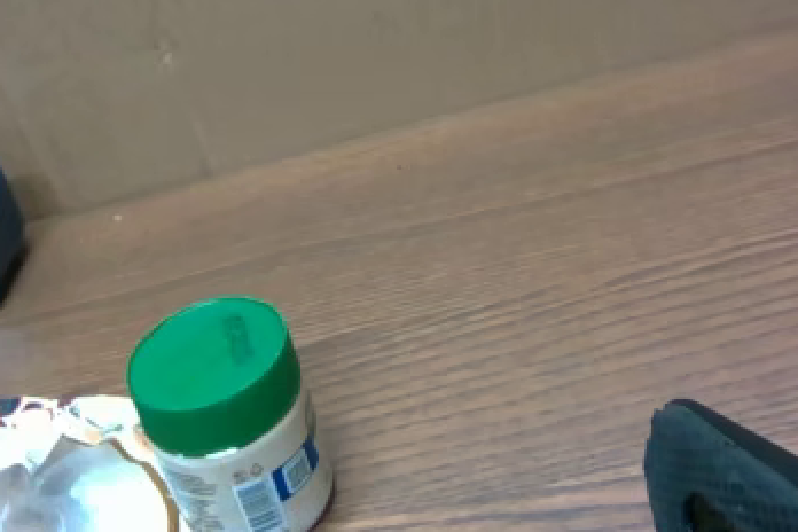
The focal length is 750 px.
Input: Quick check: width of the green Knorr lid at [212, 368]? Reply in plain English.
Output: The estimated width of the green Knorr lid at [212, 368] is 6.2 centimeters.
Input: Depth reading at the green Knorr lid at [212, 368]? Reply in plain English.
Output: The estimated depth of the green Knorr lid at [212, 368] from the camera is 28.1 centimeters.
